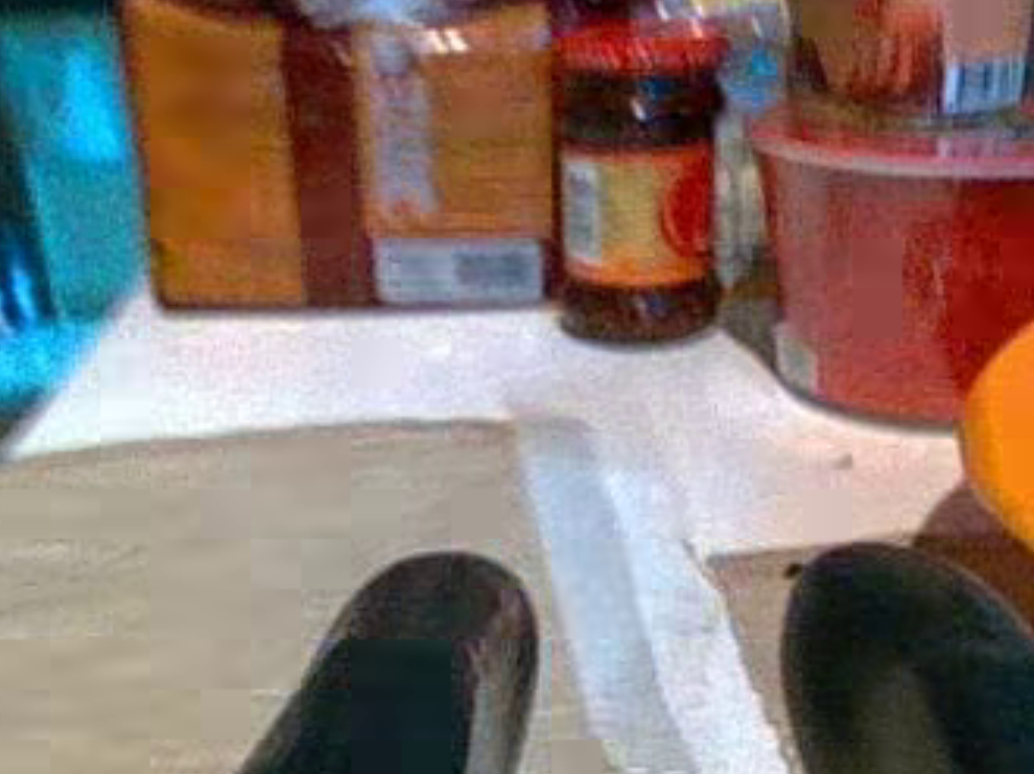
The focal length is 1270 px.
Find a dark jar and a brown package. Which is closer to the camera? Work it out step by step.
Dark jar: pixel (637, 83), depth ~ 43.2 cm
Brown package: pixel (324, 167), depth ~ 48.7 cm
Comparison: 43.2 < 48.7
Answer: dark jar
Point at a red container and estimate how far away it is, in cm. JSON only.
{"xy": [922, 245], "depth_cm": 36.5}
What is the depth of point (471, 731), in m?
0.072
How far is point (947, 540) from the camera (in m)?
0.329
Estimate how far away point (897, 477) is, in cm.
36.9
